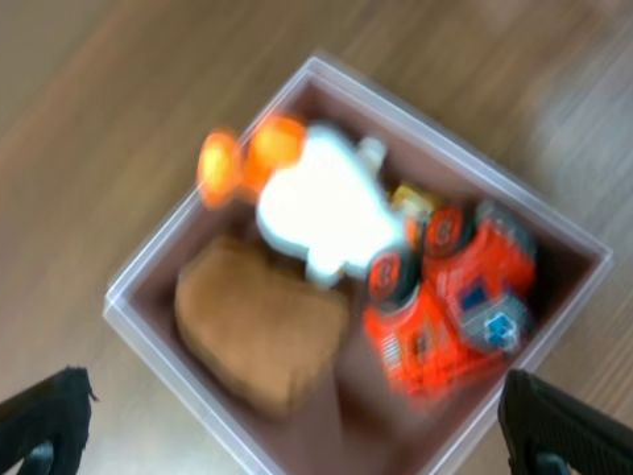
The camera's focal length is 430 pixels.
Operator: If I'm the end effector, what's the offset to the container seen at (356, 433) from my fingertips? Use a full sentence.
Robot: The three-part move needed to put the fingertips on the container is 40 millimeters to the right, 173 millimeters down and 131 millimeters forward.
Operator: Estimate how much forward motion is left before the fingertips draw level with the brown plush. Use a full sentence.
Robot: Ignoring sideways offset, the brown plush is ahead of the fingertips along the tool axis by 125 millimeters.
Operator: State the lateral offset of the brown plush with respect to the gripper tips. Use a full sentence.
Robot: Lining my fingers up with the brown plush takes a sideways move of 19 millimeters to the left.
